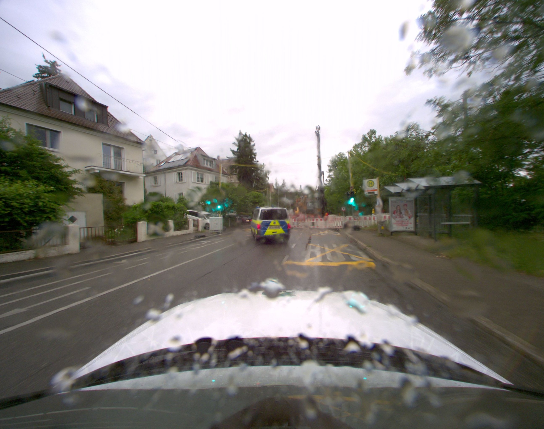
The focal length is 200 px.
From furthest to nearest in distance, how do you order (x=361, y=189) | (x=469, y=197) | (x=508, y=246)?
(x=361, y=189) > (x=469, y=197) > (x=508, y=246)

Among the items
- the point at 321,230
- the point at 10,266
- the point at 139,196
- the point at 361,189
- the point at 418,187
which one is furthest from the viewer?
the point at 361,189

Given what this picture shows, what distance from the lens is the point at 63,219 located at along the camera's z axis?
8.31 metres

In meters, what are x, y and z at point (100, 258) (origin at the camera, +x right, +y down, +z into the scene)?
(-6.59, 1.68, 7.66)

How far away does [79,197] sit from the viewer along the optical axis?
1104cm

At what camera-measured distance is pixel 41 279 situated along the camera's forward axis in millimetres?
5149

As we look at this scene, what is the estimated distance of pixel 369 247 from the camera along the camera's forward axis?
830 cm

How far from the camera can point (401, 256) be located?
6.39 metres

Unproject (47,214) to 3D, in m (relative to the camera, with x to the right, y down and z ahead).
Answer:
(-8.62, 0.05, 7.69)

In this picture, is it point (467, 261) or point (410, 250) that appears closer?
point (467, 261)

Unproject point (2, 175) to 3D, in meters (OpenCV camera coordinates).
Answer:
(-11.56, -1.57, 8.60)

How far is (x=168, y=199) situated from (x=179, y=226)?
577 inches

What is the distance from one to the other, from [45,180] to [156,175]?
2396cm

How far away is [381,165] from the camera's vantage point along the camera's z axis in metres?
18.6

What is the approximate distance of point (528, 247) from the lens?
5242mm

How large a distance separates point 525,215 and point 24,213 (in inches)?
890

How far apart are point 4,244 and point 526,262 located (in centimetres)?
1522

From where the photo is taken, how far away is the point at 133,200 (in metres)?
18.4

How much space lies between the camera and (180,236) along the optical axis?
14.6 metres

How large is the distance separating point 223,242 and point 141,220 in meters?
5.21

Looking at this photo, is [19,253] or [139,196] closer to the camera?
[19,253]

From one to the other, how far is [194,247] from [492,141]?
11849 millimetres

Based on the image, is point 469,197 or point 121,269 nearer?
point 121,269
